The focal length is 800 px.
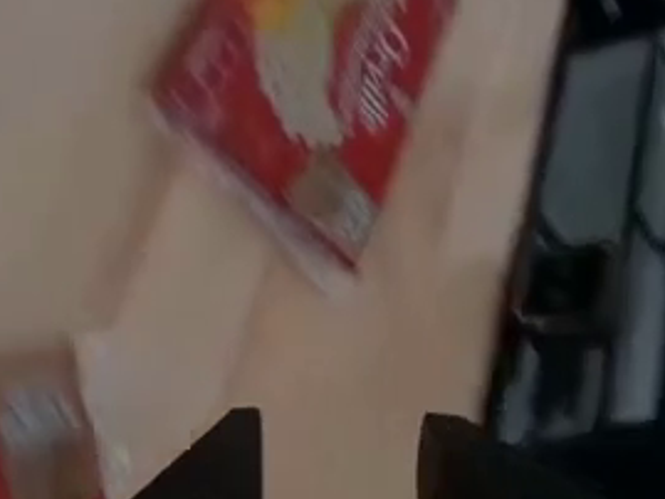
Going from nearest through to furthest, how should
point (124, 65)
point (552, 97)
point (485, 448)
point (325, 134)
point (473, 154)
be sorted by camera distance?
point (485, 448)
point (124, 65)
point (325, 134)
point (473, 154)
point (552, 97)

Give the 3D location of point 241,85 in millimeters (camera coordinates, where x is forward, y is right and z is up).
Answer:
(276, -32, 56)

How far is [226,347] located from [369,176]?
0.305 ft

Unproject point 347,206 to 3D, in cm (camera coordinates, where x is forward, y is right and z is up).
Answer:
(30.6, 0.5, 1.6)

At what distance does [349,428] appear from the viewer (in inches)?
12.19

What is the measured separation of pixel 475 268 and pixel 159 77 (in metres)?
0.19

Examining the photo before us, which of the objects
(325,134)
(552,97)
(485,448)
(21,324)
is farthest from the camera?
(552,97)

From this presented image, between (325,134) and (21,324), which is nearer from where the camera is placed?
(21,324)

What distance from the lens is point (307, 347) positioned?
29.8 centimetres

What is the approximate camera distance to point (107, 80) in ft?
0.81

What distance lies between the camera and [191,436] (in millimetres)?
251

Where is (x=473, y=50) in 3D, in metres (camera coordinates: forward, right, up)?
(0.424, 0.071, 0.101)

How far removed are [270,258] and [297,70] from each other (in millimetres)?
69

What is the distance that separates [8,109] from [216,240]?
0.08m

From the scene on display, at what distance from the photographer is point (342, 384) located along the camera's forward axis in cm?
31.0

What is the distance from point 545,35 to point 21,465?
1.321 feet

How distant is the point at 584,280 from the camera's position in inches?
15.33

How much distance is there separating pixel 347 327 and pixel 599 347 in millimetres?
136

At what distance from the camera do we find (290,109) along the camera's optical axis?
0.29 meters

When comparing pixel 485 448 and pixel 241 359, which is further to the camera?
pixel 241 359

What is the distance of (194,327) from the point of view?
0.846ft

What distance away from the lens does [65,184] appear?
0.756 feet

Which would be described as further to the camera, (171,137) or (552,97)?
(552,97)
